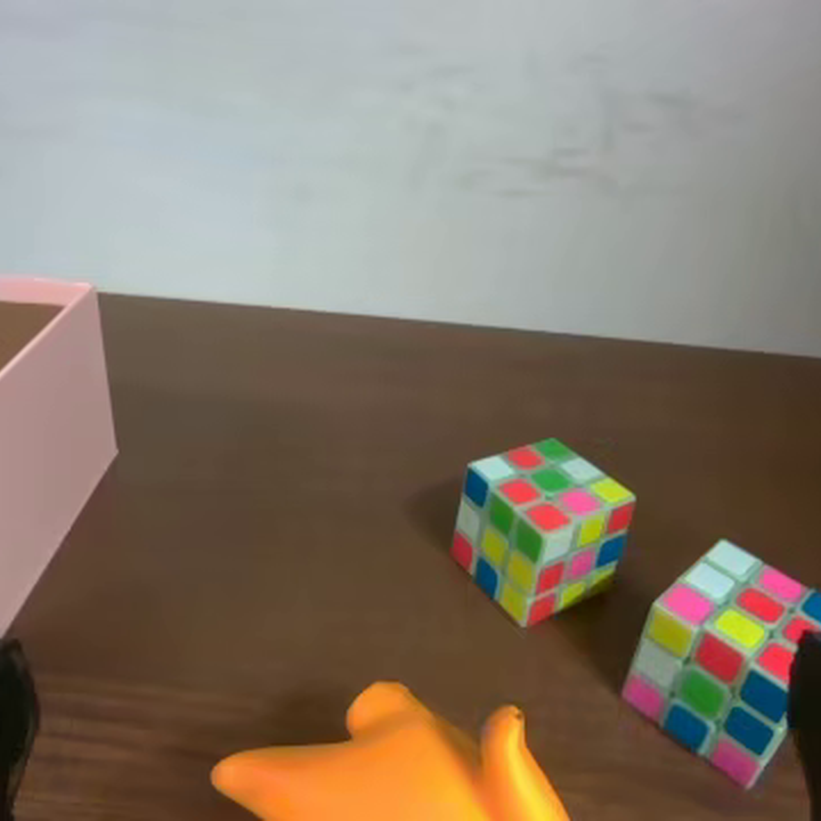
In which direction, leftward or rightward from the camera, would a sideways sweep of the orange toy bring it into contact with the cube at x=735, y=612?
rightward
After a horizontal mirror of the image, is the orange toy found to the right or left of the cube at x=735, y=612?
right
